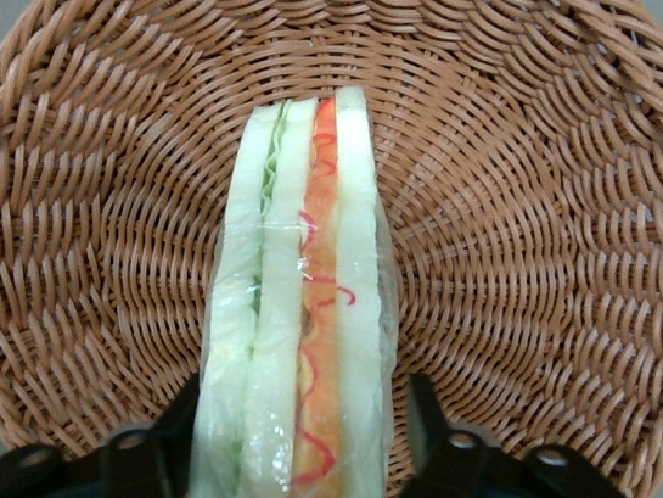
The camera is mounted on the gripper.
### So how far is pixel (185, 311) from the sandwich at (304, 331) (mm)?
121 mm or so.

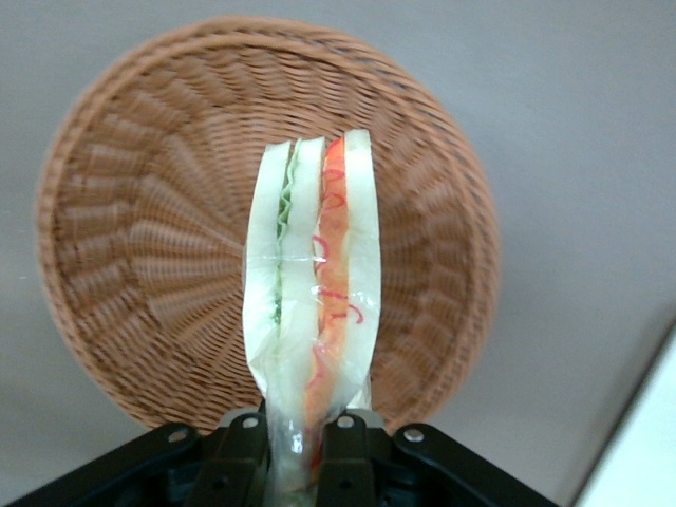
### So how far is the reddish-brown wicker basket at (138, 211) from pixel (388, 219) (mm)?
180 mm or so.

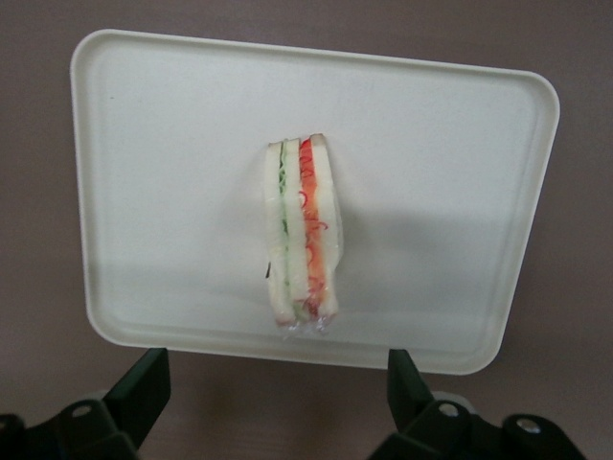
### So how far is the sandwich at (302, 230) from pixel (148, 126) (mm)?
159 mm or so.

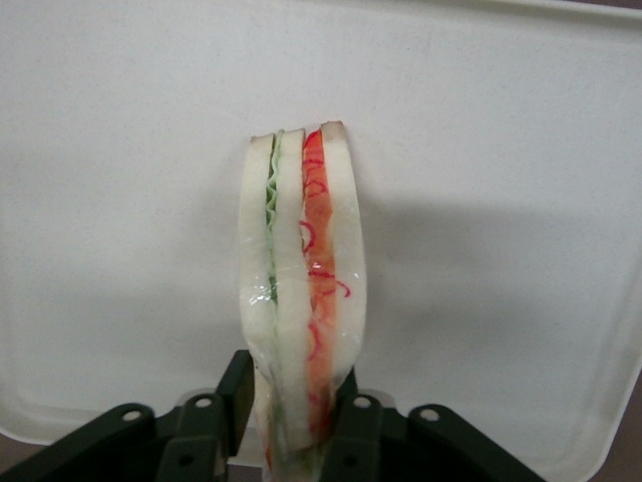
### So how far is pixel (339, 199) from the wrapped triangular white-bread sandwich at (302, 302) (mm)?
43 mm or so.

